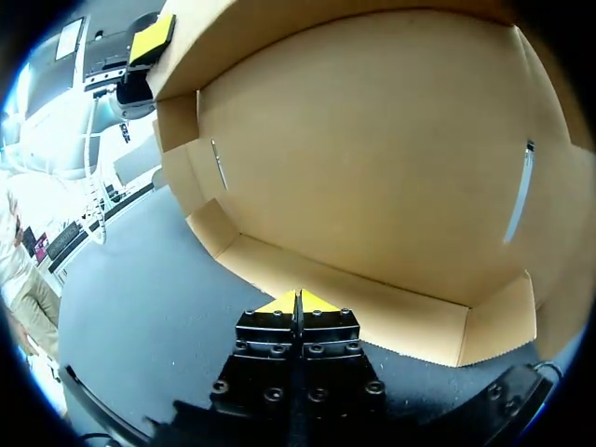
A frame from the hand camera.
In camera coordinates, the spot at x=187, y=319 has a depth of 10.2 centimeters.
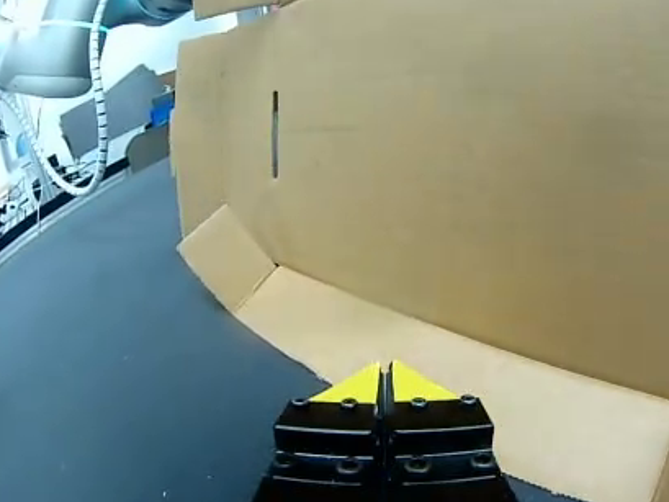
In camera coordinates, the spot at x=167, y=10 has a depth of 26.6 centimeters.
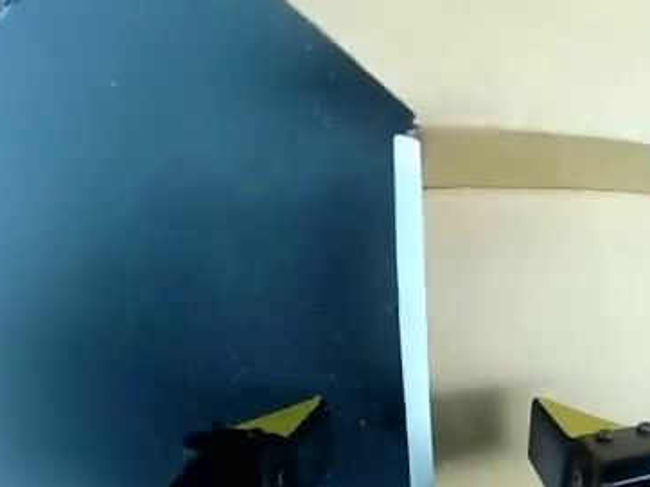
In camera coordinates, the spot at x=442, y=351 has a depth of 11.2 centimeters.
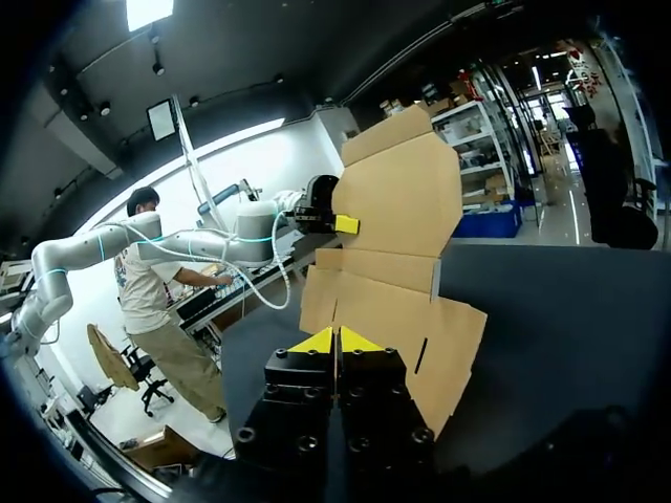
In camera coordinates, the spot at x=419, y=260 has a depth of 22.1 centimeters.
